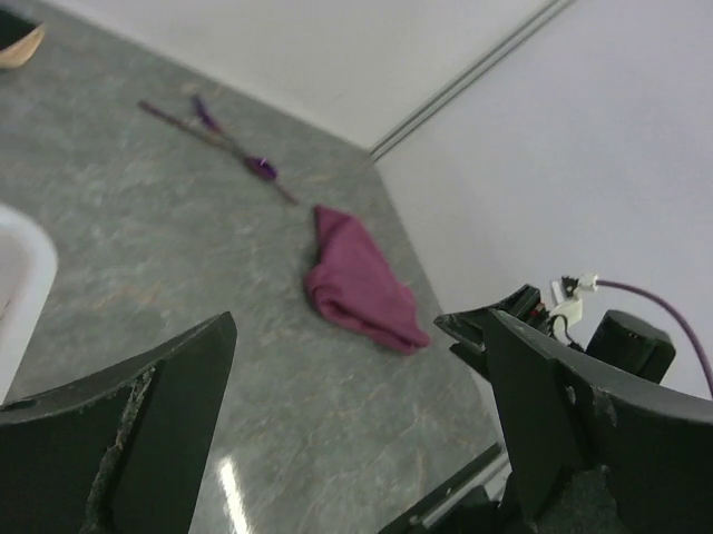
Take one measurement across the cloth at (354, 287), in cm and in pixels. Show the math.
Actual span ≈ 22.6 cm
Opposite edges: (318, 237), (401, 352)
Span in pixels = √((401 − 318)² + (352 − 237)²) = 142 px
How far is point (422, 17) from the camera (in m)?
0.781
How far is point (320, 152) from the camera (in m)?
0.853
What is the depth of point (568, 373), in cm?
9.5
